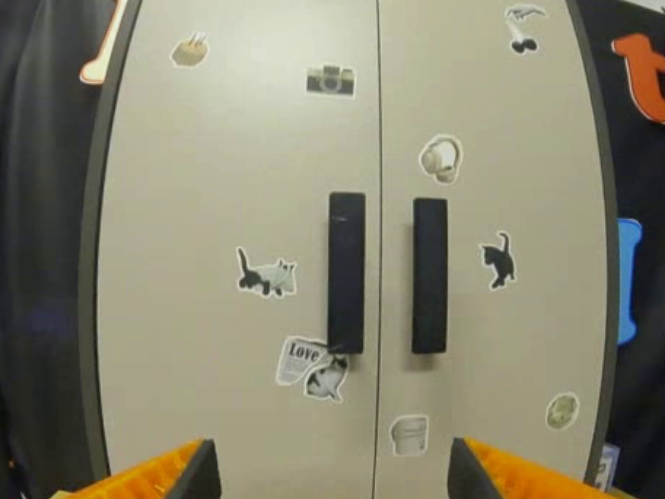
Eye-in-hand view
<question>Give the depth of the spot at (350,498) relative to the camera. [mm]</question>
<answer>374 millimetres</answer>
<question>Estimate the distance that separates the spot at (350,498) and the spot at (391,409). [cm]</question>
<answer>10.8 centimetres</answer>
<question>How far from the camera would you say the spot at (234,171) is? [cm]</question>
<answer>38.4 centimetres</answer>
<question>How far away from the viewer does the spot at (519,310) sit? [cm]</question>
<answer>40.0 centimetres</answer>
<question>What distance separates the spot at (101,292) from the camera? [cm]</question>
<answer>36.2 centimetres</answer>
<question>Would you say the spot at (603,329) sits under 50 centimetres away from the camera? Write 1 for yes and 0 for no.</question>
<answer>1</answer>
